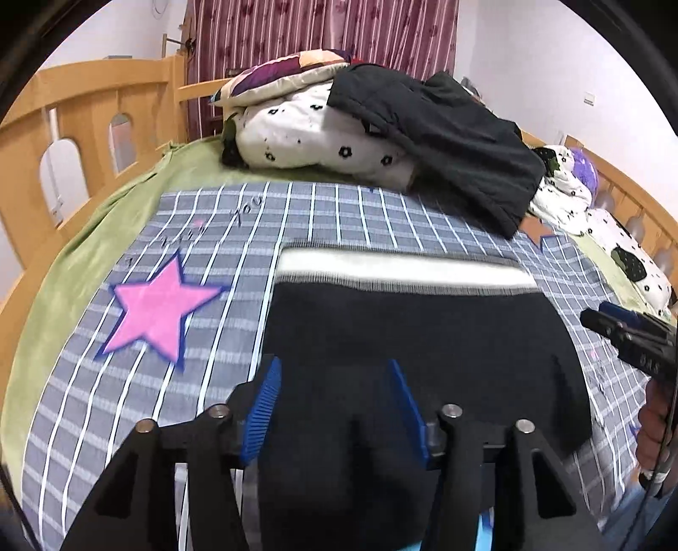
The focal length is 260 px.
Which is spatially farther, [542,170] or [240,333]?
[542,170]

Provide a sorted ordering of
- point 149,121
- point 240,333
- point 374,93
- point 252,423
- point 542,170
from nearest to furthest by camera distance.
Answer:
point 252,423 → point 240,333 → point 374,93 → point 542,170 → point 149,121

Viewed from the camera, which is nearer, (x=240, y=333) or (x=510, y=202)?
(x=240, y=333)

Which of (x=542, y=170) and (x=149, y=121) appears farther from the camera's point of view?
(x=149, y=121)

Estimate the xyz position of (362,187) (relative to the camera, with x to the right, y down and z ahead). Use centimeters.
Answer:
(5.3, -20.4, 46.9)

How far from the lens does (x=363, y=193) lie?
45.8 cm

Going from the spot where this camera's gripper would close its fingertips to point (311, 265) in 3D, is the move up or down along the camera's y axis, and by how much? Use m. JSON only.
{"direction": "up", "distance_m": 0.062}

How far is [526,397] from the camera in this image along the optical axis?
170 millimetres

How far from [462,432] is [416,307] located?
0.578 ft

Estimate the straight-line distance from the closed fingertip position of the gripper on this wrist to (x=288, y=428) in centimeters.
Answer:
6.8

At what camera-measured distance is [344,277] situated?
0.245 meters

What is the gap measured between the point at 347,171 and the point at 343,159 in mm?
36

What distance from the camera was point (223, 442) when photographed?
63 mm

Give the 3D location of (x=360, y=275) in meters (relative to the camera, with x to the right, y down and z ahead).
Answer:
(0.025, -0.018, 0.248)

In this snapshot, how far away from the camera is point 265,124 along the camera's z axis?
46.2 centimetres

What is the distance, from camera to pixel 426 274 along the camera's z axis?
25.3 cm

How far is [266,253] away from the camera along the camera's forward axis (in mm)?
334

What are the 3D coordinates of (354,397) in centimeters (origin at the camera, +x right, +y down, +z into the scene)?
(1.4, 7.3, 17.4)

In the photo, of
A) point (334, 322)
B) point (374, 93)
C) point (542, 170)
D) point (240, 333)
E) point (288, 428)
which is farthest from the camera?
point (542, 170)

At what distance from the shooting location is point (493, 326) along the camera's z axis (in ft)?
0.728

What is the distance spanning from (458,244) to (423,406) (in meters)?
0.392

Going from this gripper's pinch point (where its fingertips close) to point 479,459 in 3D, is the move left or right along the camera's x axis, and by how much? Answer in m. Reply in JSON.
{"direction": "right", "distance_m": 0.039}

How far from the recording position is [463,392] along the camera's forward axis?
178mm

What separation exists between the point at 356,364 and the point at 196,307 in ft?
0.617

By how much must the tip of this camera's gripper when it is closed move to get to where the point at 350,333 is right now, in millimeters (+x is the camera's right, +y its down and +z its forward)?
(13, -3, 80)

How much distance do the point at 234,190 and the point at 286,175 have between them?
161 mm

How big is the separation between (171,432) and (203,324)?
203 millimetres
